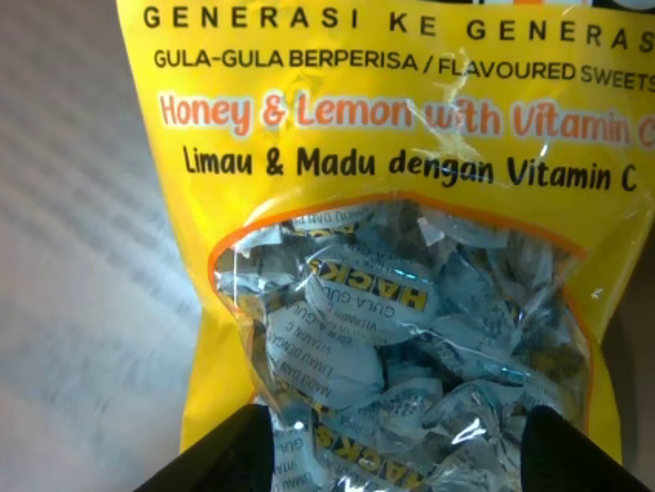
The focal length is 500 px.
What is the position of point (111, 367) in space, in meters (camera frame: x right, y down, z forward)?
(-0.057, 0.033, 0.141)

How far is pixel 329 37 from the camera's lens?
74 mm

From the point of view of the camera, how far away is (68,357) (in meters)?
0.143

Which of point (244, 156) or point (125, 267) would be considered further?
point (125, 267)

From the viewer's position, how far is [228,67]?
7.8 centimetres

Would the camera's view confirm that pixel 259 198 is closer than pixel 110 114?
Yes

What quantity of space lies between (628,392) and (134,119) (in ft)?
0.442

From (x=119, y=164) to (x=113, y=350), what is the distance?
50mm

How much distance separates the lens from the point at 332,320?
84 mm

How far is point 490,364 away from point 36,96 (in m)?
0.112

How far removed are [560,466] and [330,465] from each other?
39 millimetres

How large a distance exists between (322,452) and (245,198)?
46 mm

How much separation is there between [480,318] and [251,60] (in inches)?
2.15

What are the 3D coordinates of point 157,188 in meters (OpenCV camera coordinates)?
(-0.038, -0.013, 0.122)

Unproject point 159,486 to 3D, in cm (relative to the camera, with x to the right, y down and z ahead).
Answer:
(-2.1, 3.0, 6.5)

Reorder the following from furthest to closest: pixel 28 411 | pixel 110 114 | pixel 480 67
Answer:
pixel 28 411, pixel 110 114, pixel 480 67

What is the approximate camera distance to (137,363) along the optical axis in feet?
0.457

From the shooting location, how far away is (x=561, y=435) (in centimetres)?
7.3

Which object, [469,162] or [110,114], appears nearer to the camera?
[469,162]

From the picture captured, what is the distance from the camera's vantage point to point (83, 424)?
15.0 centimetres

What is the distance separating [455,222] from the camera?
79 millimetres

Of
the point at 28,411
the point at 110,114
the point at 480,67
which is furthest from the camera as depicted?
the point at 28,411

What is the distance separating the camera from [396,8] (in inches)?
2.85
